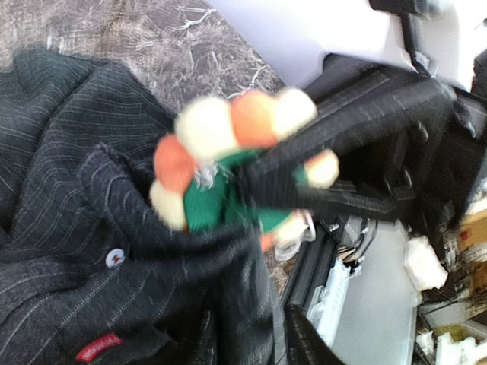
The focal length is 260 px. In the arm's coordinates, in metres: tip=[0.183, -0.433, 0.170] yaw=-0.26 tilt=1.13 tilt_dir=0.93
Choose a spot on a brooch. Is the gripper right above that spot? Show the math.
Brooch: pixel (228, 171)
Spot straight below the gripper: (137, 320)
Gap right in the image ~ -0.033 m (measured in the arm's xy plane; from this camera angle, the point appears right of the landing spot)
Gap up in the image ~ 0.038 m
Image right, in the arm's axes = (cos(yaw), sin(yaw)) = (cos(-0.26), sin(-0.26)) = (0.966, -0.257)
Image up, in the arm's axes = (-sin(yaw), cos(yaw)) = (0.257, 0.966)
Move = gap right * image right + gap up * image up = -0.033 * (0.966, -0.257) + 0.038 * (0.257, 0.966) = (-0.022, 0.045) m
Goal = tip + move = (0.183, -0.433) + (-0.022, 0.045) = (0.161, -0.388) m
Distance to move = sqrt((-0.022)**2 + 0.045**2) = 0.050 m
Lined up (within 0.02 m)? 0.050 >= 0.02, so no
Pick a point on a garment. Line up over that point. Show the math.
Garment: pixel (90, 228)
Spot straight below the gripper: (137, 320)
Gap right in the image ~ -0.058 m
Gap up in the image ~ 0.050 m
Image right, in the arm's axes = (cos(yaw), sin(yaw)) = (cos(-0.26), sin(-0.26)) = (0.966, -0.257)
Image up, in the arm's axes = (-sin(yaw), cos(yaw)) = (0.257, 0.966)
Move = gap right * image right + gap up * image up = -0.058 * (0.966, -0.257) + 0.050 * (0.257, 0.966) = (-0.043, 0.063) m
Goal = tip + move = (0.183, -0.433) + (-0.043, 0.063) = (0.140, -0.370) m
Distance to move = sqrt((-0.043)**2 + 0.063**2) = 0.076 m
Lined up before moving (within 0.02 m)? 0.076 >= 0.02, so no
